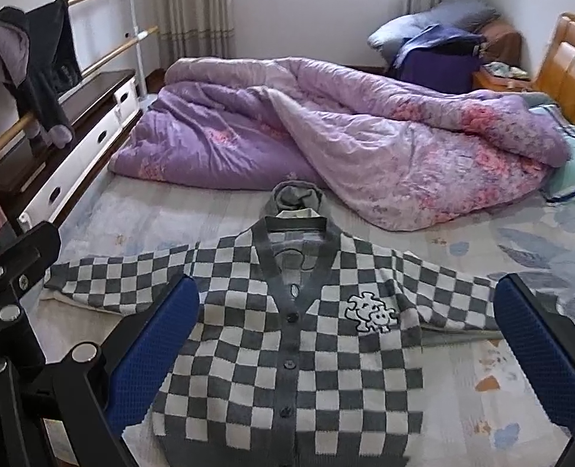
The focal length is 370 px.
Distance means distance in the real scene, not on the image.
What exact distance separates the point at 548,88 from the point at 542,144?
639mm

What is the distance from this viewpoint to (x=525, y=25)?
153.7 centimetres

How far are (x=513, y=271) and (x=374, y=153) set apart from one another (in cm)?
52.2

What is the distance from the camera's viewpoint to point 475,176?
0.95m

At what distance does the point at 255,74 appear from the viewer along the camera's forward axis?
4.599 ft

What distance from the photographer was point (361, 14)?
239.1cm

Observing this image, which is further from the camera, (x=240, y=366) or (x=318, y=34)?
(x=318, y=34)

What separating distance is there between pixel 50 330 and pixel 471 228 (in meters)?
1.16

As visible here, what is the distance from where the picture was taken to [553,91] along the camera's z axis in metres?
1.23

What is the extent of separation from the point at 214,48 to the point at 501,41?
82.52 inches

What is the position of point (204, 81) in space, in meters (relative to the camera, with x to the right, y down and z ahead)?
(-0.370, -0.625, 1.446)

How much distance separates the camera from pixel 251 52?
2.71m

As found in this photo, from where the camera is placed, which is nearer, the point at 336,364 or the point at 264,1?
the point at 336,364

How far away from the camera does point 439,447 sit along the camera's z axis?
1.738ft

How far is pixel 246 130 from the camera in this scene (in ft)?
4.08

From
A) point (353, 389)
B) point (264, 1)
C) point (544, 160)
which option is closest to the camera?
point (353, 389)

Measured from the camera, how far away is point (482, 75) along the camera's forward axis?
168.8 cm

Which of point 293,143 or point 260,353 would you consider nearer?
point 260,353

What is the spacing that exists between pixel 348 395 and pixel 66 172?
5.299 feet

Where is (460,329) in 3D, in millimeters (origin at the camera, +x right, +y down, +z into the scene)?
(338, 202, 669)

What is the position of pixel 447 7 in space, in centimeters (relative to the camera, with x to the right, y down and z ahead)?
(104.0, -151.2, 197.5)

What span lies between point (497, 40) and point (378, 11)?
1.05m

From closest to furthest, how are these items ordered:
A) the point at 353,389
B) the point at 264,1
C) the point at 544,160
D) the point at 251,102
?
the point at 353,389, the point at 544,160, the point at 251,102, the point at 264,1
